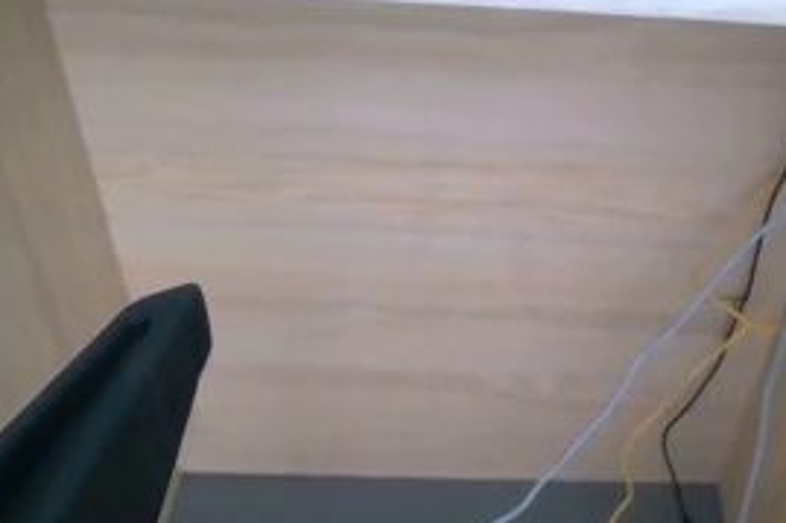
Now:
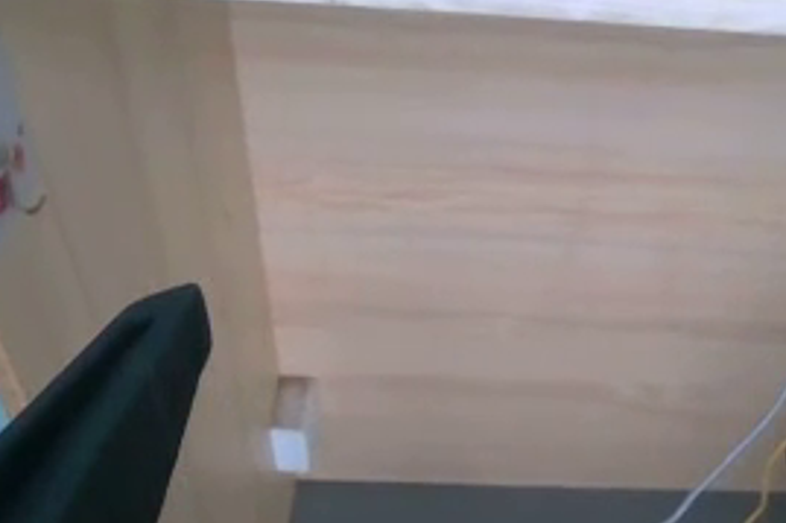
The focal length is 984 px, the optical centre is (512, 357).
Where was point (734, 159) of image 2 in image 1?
[567, 145]
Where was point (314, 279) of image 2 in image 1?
[167, 269]
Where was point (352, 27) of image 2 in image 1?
[167, 17]
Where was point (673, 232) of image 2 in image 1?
[517, 220]
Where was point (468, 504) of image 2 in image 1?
[349, 494]
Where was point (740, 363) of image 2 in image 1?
[605, 352]
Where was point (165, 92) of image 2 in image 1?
out of view
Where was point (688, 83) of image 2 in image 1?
[508, 69]
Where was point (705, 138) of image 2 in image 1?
[534, 125]
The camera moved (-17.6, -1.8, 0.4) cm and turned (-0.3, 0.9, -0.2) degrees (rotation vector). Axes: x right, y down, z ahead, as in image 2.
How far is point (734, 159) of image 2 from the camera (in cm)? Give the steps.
Match in image 1: (567, 145)
Lens distortion: small
Corrected for the turn = (567, 145) rotated by (0.3, -0.9, 0.2) degrees = (552, 140)
Shift in x = 552 - 734 = -182 px
Pixels from centre = 552 - 512 = 40 px
Depth = (focal length * move right - pixels from centre * move ahead) / shift = (984 * (-17.6) - 40 * 0.4) / (-182) = (-17318.4 - 16) / (-182) = -17334.4 / (-182) = 95.2 cm
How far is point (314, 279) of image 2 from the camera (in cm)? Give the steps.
Match in image 1: (167, 269)
Lens distortion: small
Corrected for the turn = (167, 269) rotated by (0.3, -0.9, 0.2) degrees = (150, 262)
Shift in x = 150 - 314 = -164 px
Pixels from centre = 150 - 512 = -362 px
Depth = (focal length * move right - pixels from centre * move ahead) / shift = (984 * (-17.6) - (-362) * 0.4) / (-164) = (-17318.4 - (-144.8)) / (-164) = -17173.6 / (-164) = 104.7 cm
